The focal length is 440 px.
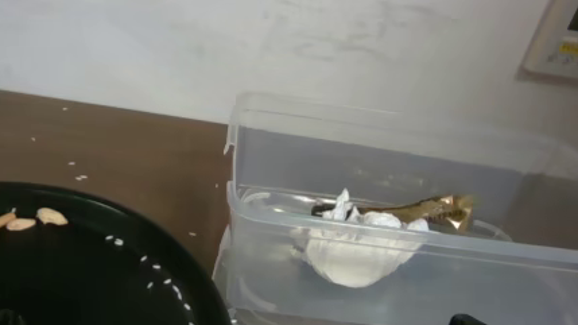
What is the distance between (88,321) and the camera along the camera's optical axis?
0.27 m

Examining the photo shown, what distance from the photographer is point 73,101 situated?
59.8cm

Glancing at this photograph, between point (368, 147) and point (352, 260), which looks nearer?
point (352, 260)

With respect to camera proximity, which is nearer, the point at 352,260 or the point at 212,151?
the point at 352,260

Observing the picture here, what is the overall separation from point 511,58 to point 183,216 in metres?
0.46

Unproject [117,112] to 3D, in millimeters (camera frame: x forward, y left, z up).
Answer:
(594, 242, 71)

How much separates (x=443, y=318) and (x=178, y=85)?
438 millimetres

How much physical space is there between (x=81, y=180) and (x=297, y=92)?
0.31 m

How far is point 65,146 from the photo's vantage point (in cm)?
48.3

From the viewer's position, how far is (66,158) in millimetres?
460

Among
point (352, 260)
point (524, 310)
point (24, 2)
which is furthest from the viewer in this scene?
point (24, 2)

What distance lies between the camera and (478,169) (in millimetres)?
465

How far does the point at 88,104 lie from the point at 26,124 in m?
0.10

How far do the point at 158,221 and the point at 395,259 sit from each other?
221 mm

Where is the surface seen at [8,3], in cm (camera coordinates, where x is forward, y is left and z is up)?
(53.5, 36.9, 21.1)

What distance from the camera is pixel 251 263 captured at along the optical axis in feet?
0.95

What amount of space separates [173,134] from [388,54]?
0.30 m

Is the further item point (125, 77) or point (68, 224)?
point (125, 77)

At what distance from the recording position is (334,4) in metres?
0.56

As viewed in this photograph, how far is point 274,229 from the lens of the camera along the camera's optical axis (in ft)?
0.86

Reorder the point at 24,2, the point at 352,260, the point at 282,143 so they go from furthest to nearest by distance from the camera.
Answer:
1. the point at 24,2
2. the point at 282,143
3. the point at 352,260

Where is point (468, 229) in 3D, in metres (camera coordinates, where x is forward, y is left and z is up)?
(0.476, -0.183, -0.070)

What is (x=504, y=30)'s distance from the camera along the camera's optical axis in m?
0.58
